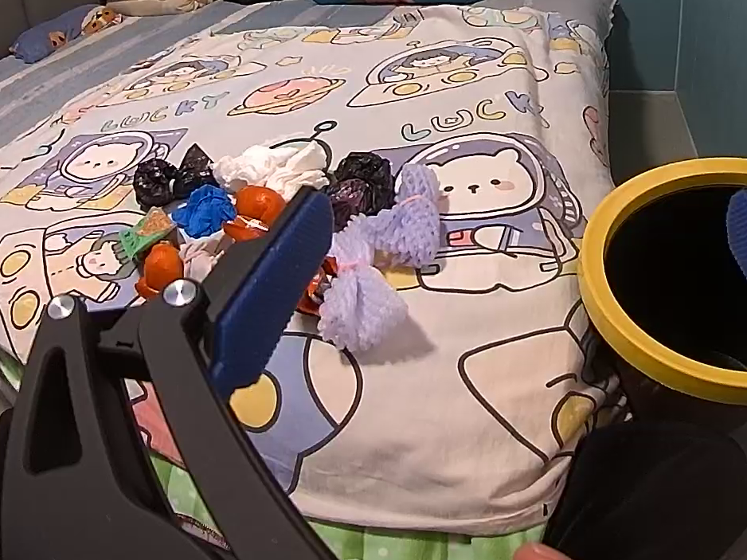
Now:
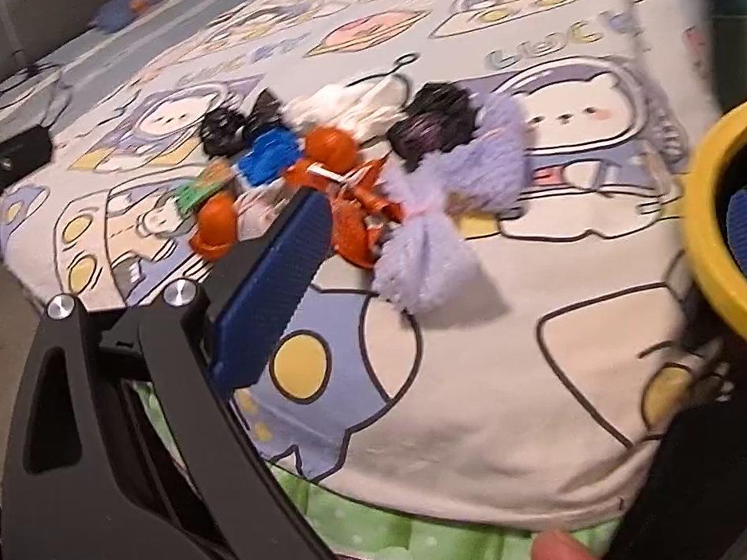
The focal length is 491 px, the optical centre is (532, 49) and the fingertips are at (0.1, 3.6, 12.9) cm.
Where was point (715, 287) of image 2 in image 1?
[610, 331]
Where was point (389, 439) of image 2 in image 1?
[338, 460]
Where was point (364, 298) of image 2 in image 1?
[306, 340]
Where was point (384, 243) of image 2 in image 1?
[323, 291]
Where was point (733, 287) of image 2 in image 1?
[626, 330]
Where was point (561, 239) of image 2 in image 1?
[475, 291]
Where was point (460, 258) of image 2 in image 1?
[392, 304]
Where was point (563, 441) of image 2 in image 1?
[490, 455]
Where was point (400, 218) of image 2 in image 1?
[335, 271]
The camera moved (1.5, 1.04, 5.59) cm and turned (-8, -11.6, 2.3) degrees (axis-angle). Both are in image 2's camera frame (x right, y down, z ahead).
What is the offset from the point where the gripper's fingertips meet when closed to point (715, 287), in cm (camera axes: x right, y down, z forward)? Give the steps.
Match in image 1: (610, 331)
Lens distortion: too large to triangulate
Depth by eye ≈ 23.0 cm
Right of the camera ≈ 10.0 cm
Down from the camera ≈ 13.0 cm
From the fingertips = (right, down, depth) − fingertips = (10.0, 13.0, 23.0) − (0.1, 3.6, 12.9) = (9.9, 9.4, 10.1) cm
Would the fingertips close on that exact spot? no
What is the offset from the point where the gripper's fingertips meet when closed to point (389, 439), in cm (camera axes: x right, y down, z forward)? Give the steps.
Match in image 1: (338, 460)
Lens distortion: too large to triangulate
Depth by eye ≈ 18.6 cm
Right of the camera ≈ -7.4 cm
Down from the camera ≈ 20.3 cm
From the fingertips = (right, down, depth) − fingertips = (-7.4, 20.3, 18.6) − (0.1, 3.6, 12.9) = (-7.5, 16.7, 5.7) cm
Would the fingertips close on that exact spot? no
